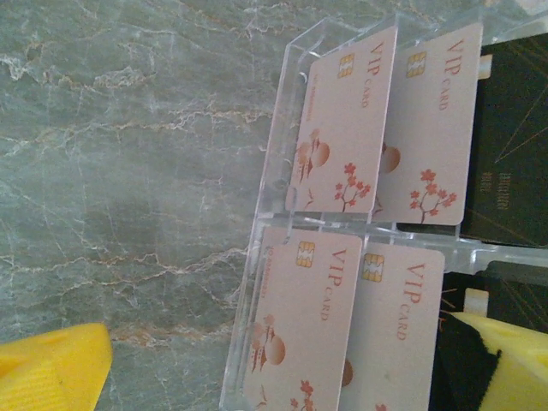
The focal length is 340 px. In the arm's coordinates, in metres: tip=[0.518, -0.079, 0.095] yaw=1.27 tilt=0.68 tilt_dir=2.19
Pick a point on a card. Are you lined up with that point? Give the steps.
Card: at (339, 141)
Spot straight below the gripper: (205, 289)
Offset right in the picture ~ 0.056 m
Offset up in the picture ~ 0.070 m
Picture right, in the arm's axes = (cos(yaw), sin(yaw)) = (cos(1.27), sin(1.27)) = (0.296, 0.955)
Picture up, in the arm's axes = (-sin(yaw), cos(yaw)) = (-0.955, 0.296)
Move = offset right * picture right + offset up * picture up = 0.056 * (0.296, 0.955) + 0.070 * (-0.955, 0.296) = (-0.050, 0.074) m
New position = tip + move = (0.518, -0.079) + (-0.050, 0.074) = (0.468, -0.005) m
Distance to move = sqrt((-0.050)**2 + 0.074**2) = 0.089 m
Lined up (within 0.02 m)? 0.089 >= 0.02, so no
